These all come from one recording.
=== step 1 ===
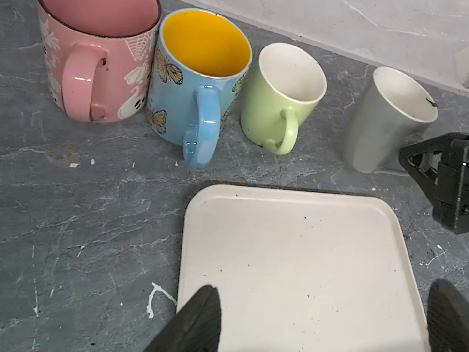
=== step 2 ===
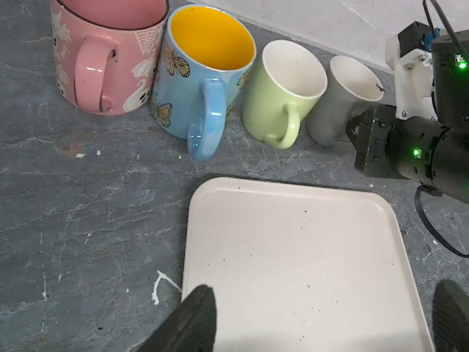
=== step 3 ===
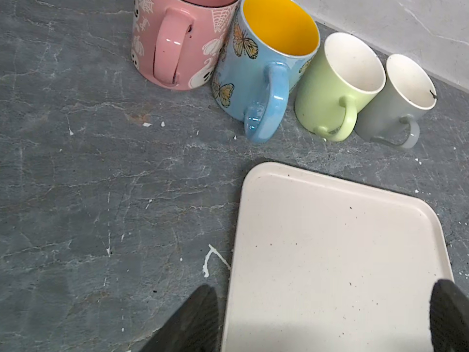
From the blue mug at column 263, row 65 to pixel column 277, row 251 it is 16.6 centimetres.
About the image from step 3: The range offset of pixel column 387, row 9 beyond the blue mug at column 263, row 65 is 20.5 centimetres.
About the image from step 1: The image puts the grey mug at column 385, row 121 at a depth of 31.2 centimetres.
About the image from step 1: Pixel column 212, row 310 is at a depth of 10.1 centimetres.
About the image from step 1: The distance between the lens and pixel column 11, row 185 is 33.5 centimetres.
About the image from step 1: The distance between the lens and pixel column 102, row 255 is 32.7 centimetres.
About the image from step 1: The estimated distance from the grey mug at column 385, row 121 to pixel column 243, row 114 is 16.8 centimetres.
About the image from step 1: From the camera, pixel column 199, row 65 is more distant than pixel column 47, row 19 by 9.2 centimetres.
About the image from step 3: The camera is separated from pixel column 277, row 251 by 32.9 centimetres.
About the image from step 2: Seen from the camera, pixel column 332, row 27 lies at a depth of 56.6 centimetres.
